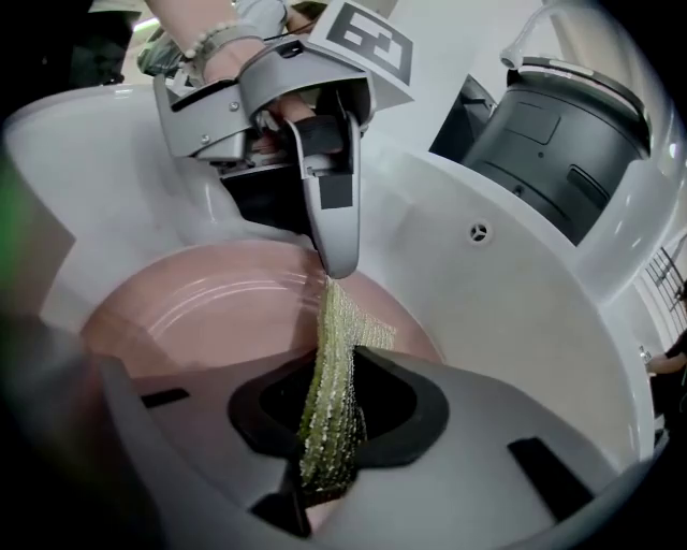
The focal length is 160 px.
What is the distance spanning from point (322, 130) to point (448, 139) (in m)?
0.664

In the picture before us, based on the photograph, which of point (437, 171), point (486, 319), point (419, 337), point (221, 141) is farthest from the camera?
point (437, 171)

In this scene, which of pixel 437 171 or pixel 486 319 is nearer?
pixel 486 319

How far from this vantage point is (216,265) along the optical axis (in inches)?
4.13

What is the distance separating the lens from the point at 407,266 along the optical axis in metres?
0.190

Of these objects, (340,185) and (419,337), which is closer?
(340,185)

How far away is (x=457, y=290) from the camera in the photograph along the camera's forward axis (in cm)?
13.0

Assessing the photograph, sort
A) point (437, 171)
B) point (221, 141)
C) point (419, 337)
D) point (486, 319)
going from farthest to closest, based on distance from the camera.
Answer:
point (437, 171) > point (419, 337) > point (486, 319) > point (221, 141)

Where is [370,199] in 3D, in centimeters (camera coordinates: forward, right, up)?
(19.4, 3.4, 8.8)

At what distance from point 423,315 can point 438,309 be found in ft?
0.058

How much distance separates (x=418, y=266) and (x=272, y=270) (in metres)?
0.154

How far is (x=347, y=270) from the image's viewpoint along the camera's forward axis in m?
0.115

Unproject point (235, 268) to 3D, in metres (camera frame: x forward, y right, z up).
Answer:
(0.112, -0.085, 0.000)

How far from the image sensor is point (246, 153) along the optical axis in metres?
0.074

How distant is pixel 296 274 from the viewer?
0.433 ft

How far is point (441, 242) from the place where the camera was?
0.520ft

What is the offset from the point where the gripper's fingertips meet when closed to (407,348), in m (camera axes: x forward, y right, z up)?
(0.027, 0.065, -0.020)

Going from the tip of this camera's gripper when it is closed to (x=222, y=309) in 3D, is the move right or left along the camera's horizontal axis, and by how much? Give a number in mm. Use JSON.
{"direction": "left", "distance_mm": 87}

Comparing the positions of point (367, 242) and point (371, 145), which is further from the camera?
point (371, 145)

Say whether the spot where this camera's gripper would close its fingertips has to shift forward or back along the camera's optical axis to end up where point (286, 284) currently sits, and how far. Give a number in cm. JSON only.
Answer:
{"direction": "forward", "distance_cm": 2.3}

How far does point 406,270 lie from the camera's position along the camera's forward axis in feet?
0.623

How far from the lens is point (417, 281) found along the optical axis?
0.173 meters

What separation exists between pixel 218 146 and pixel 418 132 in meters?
0.507

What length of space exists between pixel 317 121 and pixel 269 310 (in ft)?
0.428

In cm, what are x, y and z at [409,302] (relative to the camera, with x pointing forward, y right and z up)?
(17.1, 7.3, -3.8)

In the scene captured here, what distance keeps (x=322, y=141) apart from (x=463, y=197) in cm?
15.7

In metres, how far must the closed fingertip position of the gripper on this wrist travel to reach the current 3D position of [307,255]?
0.073
